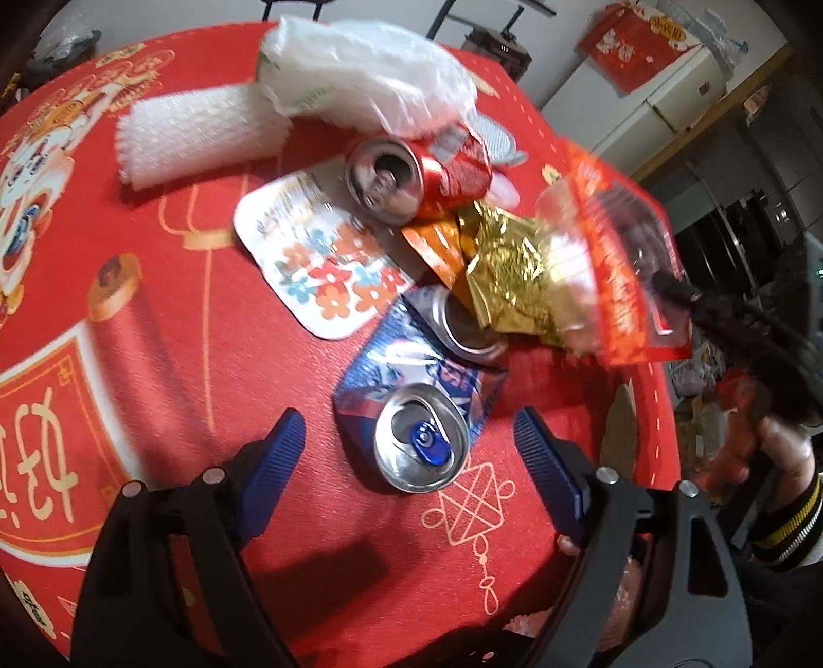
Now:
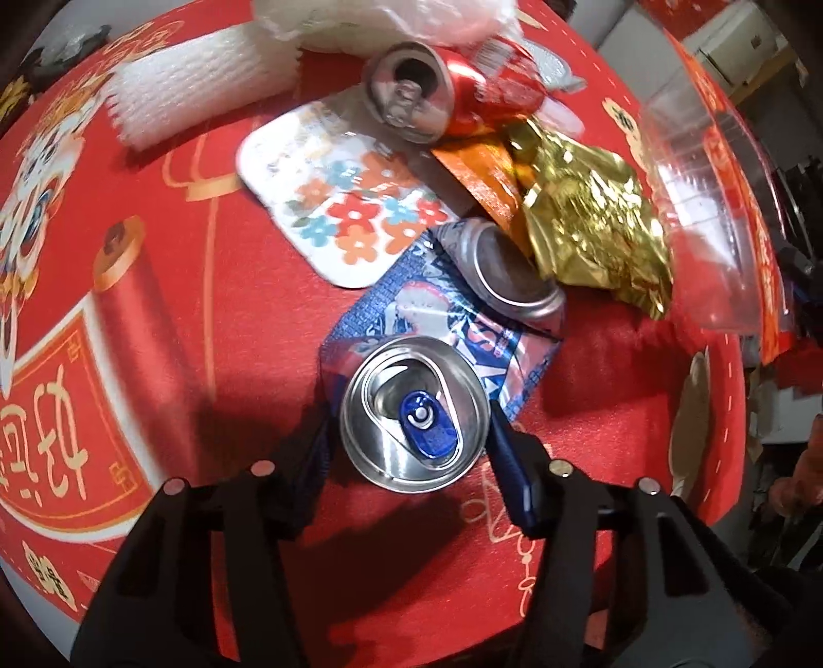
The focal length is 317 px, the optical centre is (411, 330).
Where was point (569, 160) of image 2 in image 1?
[504, 231]
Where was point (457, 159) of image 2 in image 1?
[418, 236]
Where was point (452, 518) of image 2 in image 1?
[415, 525]
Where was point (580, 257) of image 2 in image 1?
[510, 310]
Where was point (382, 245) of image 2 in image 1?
[353, 304]
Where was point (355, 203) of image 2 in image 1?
[331, 267]
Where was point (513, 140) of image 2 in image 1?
[461, 218]
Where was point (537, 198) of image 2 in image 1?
[476, 264]
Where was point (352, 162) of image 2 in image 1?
[329, 231]
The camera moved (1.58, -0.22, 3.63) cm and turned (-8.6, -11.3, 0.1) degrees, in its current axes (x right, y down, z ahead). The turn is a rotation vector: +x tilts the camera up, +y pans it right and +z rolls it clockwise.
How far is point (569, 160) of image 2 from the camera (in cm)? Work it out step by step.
In image 1: (504, 231)
Lens distortion: too large to triangulate
Estimated depth ~ 13.4 cm
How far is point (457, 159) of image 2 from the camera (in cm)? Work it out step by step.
In image 1: (418, 236)
Lens distortion: too large to triangulate
Estimated depth ~ 13.2 cm
